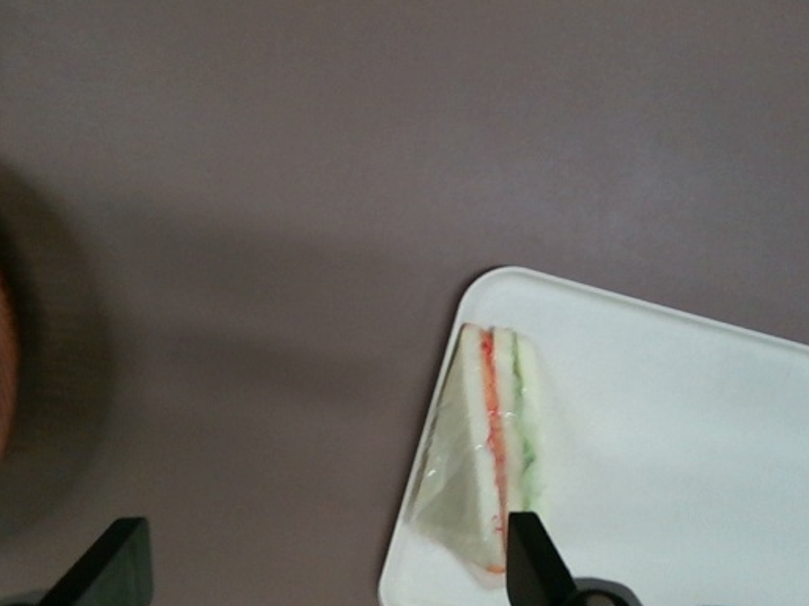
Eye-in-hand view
How far in front of the end effector tip, along its axis, is the sandwich? Answer: 22.4 centimetres
How close are the fingertips to the tray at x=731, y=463, distance-wise? Answer: 34.9 centimetres
How big is the sideways gap from the hand to the sandwich, and which way? Answer: right: 5.9 centimetres
